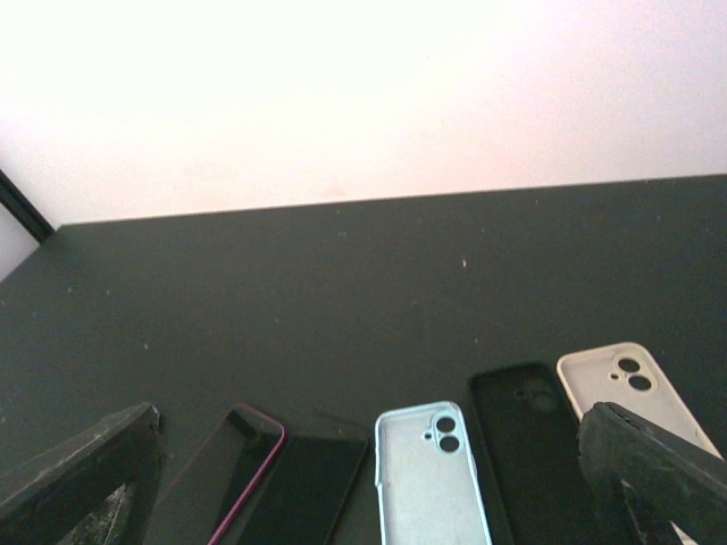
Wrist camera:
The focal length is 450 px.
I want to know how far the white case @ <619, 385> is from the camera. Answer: 14.2 inches
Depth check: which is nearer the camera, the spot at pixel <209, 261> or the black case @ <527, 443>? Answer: the black case @ <527, 443>
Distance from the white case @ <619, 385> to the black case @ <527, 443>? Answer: 3.6 inches
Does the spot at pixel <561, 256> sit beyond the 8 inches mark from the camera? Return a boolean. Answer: true
